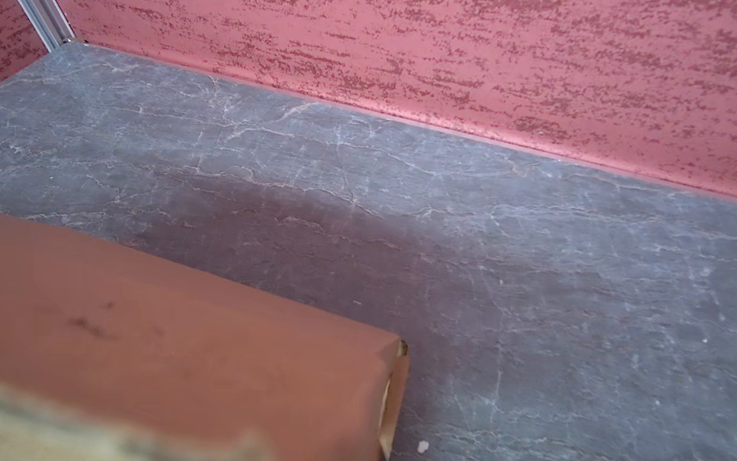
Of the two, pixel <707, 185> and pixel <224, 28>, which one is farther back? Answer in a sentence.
Pixel <224, 28> sits farther back.
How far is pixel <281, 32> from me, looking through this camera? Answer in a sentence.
Pixel <281, 32> sits about 433 millimetres away.
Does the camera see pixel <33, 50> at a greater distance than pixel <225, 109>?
Yep.
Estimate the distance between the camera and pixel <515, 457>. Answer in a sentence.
That's 240 millimetres.
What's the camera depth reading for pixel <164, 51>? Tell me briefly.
Roughly 531 millimetres from the viewpoint.
